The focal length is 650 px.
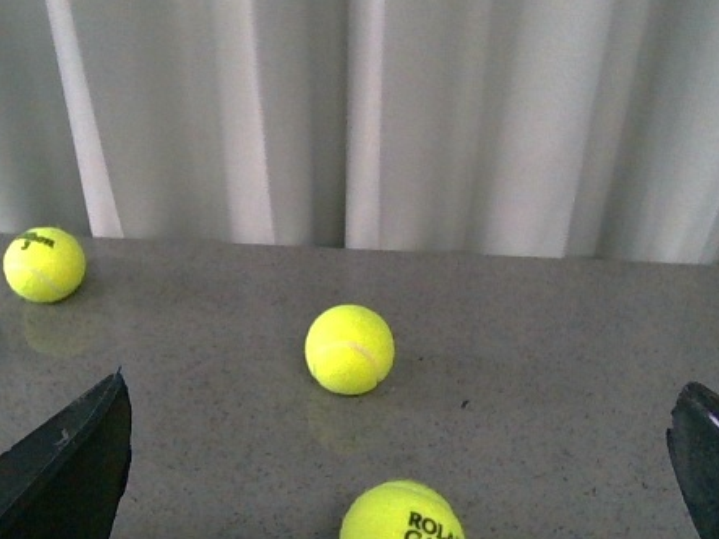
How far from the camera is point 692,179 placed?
640 mm

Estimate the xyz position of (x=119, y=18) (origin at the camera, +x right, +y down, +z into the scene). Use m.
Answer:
(-0.216, -0.226, 0.566)

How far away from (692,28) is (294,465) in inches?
19.96

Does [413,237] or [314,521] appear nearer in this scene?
[314,521]

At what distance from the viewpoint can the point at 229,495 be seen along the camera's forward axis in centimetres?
41.3

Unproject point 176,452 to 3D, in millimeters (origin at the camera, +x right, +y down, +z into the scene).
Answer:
(-126, 125, 442)

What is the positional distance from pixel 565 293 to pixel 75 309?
45.9 cm

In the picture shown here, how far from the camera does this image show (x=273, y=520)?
15.69 inches

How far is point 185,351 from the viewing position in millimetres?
535

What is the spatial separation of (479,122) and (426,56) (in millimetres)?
95

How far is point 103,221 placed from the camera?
683 millimetres

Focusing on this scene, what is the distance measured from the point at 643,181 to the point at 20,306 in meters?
0.63

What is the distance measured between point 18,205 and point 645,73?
2.176ft

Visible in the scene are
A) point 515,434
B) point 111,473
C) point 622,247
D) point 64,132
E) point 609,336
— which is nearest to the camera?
point 111,473

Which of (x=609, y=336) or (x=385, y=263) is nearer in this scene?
(x=609, y=336)

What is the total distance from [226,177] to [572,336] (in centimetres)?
37.2

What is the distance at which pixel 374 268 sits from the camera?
0.66 metres

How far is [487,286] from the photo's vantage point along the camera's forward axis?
0.64m

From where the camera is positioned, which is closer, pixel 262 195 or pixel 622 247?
pixel 262 195

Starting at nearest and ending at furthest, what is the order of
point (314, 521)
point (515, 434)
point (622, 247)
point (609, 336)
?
1. point (314, 521)
2. point (515, 434)
3. point (609, 336)
4. point (622, 247)

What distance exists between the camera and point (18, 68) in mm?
620

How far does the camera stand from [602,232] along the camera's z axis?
717 millimetres

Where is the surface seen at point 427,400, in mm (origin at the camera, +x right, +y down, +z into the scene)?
(51, 99, 495)
